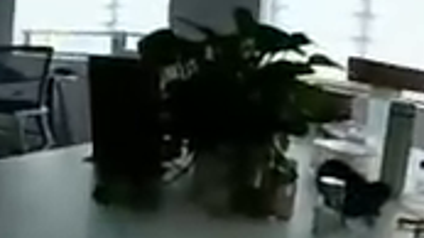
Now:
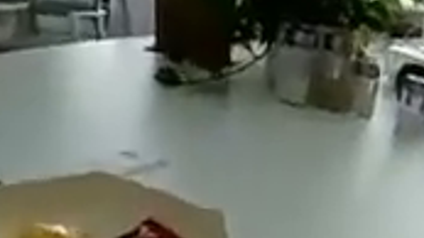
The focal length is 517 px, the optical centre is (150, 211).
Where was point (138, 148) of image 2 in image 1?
out of view
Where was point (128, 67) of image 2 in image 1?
[68, 184]
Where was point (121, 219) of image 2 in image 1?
out of view
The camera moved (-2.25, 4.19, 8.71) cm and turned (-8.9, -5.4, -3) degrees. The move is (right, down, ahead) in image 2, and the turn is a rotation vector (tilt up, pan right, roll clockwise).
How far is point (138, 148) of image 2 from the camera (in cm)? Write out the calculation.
In image 1: out of view, so can't triangulate
Estimated depth ≈ 56.6 cm
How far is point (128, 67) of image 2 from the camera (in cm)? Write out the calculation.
In image 1: (68, 184)
Lens distortion: small
Without the rotation = (68, 184) rotated by (8.9, 5.4, 3) degrees = (120, 100)
Disparity in y = 100 - 67 = 33 px
Pixels from centre = 100 - 211 = -111 px
Depth = (focal length * move down - pixels from centre * move ahead) / disparity = (517 * 4.19 - (-111) * 8.71) / 33 = (2166.23 - (-966.81)) / 33 = 3133.04 / 33 = 94.9 cm
